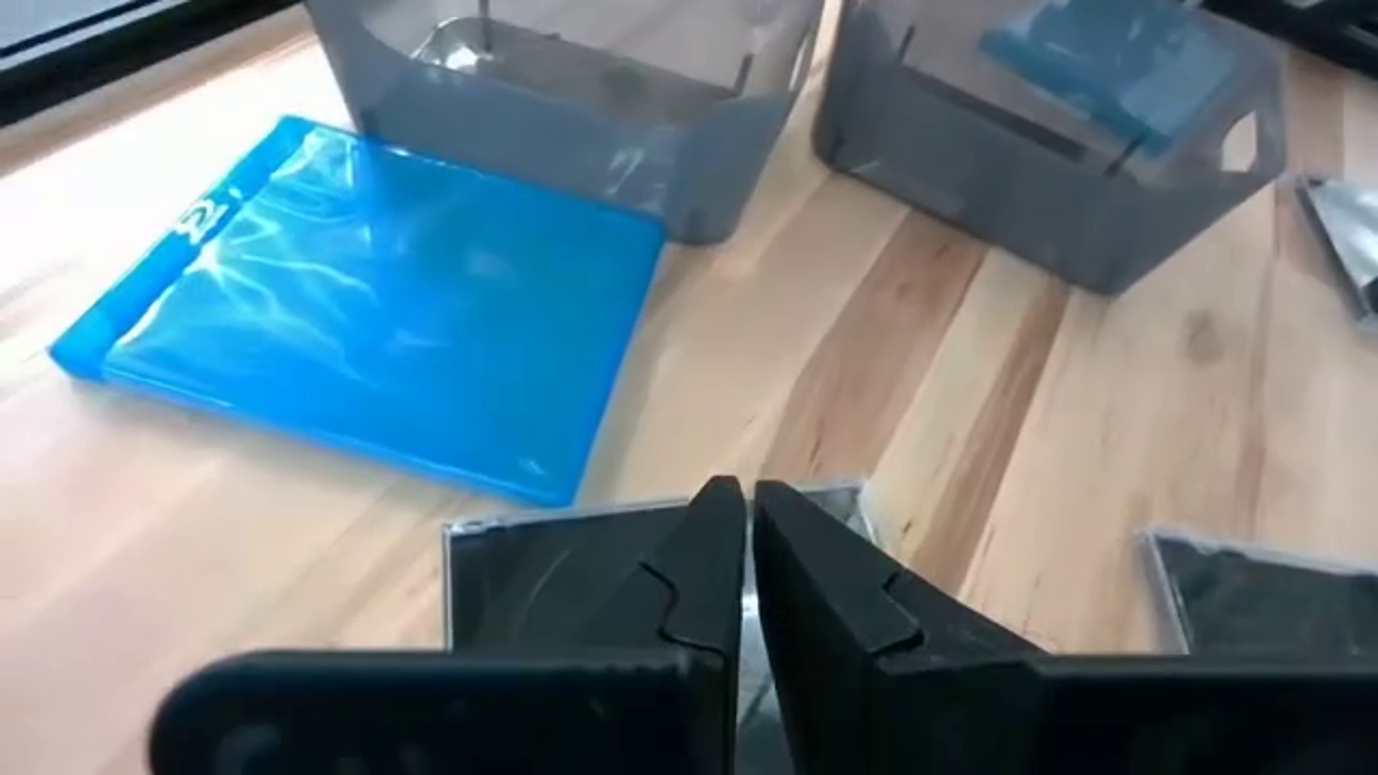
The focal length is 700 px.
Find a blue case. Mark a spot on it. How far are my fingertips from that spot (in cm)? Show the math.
Where the fingertips would meet: pixel (759, 516), depth ≈ 11.0 cm
Blue case: pixel (384, 298), depth ≈ 25.4 cm
Forward = object depth - fingertip depth = 25.4 - 11.0 = 14.4 cm
Right of the fingertips ≈ -12.4 cm
Down from the fingertips ≈ -5.4 cm
Distance = √(forward² + right² + down²) = √(14.4² + (-12.4)² + (-5.4)²) = 19.8 cm
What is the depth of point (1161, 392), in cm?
31.0
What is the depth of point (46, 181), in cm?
26.8
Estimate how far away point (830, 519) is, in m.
0.090
